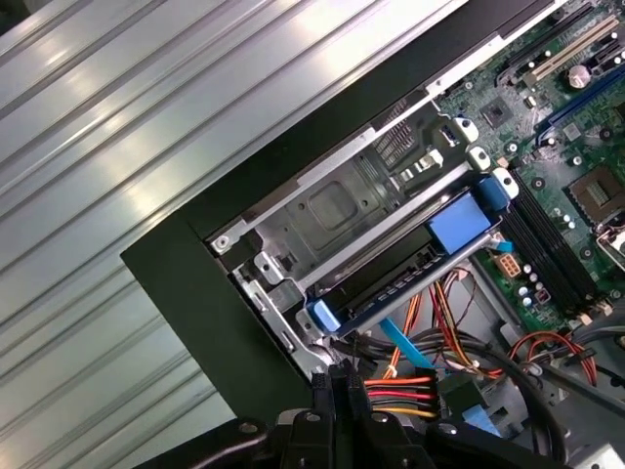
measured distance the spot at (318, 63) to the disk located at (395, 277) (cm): 24.0
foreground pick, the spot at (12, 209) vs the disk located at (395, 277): disk located at (395, 277)
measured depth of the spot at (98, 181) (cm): 35.1
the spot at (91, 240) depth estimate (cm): 35.2
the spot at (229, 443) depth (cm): 9.5
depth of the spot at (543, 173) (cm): 33.4
